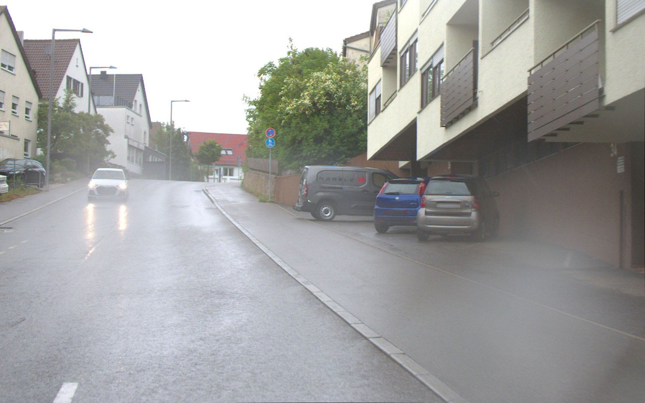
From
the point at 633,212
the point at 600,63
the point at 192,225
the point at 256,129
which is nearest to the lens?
the point at 600,63

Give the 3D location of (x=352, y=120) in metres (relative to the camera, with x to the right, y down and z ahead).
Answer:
(1.43, -3.36, 50.50)

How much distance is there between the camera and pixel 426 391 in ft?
28.0

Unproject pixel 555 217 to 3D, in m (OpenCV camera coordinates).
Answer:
(5.31, 0.45, 25.99)

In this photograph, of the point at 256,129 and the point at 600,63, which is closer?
the point at 600,63

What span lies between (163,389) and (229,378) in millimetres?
636

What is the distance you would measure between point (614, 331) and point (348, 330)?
2779 millimetres

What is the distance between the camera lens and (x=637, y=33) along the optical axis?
609 inches

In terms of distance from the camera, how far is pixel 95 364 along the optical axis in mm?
9778

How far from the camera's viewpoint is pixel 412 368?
31.1ft

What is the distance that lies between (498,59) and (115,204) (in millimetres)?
30461

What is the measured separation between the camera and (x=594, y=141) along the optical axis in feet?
65.8

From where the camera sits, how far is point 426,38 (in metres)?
34.6

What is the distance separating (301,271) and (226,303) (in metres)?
4.48

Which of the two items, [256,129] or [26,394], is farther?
[256,129]

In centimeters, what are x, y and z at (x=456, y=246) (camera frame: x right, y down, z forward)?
(305, 110, 2584)

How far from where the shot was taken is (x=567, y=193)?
25082 millimetres

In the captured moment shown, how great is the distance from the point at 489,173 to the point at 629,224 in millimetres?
12678

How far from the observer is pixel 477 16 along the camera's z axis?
28040 millimetres

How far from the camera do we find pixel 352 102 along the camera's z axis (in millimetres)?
50713

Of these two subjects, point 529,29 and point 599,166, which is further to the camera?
point 529,29

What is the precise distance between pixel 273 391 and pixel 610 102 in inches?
375

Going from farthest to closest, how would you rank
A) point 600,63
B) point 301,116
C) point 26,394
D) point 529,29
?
point 301,116 > point 529,29 > point 600,63 > point 26,394
